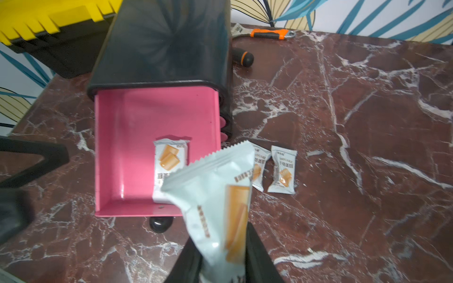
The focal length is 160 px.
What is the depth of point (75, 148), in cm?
38.7
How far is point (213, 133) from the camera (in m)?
0.229
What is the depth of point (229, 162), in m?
0.082
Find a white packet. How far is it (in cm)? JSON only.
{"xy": [283, 155], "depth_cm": 30.9}
